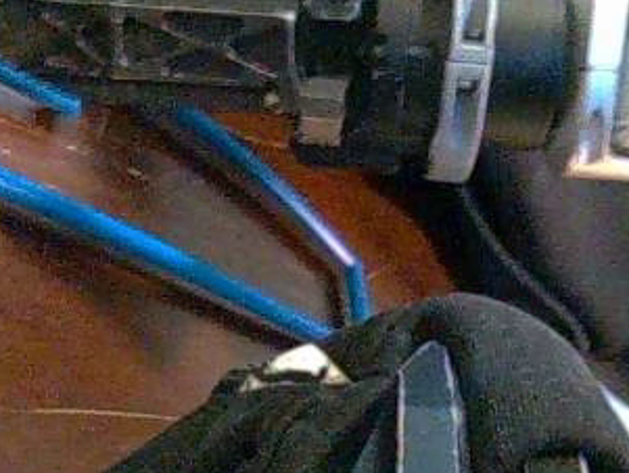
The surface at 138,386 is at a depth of 195 mm.
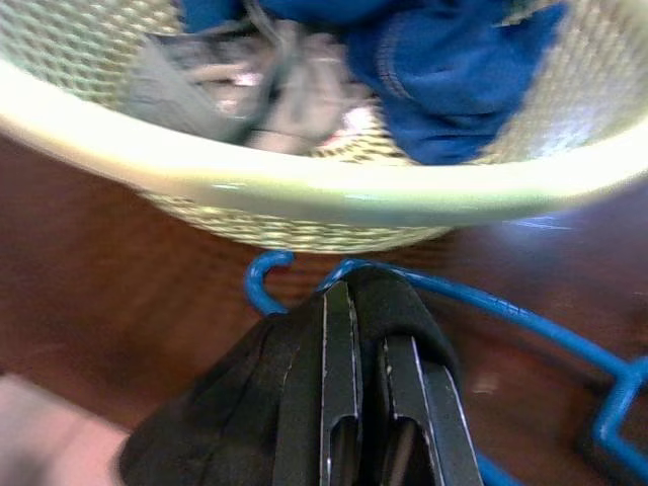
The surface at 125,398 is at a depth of 146 mm.
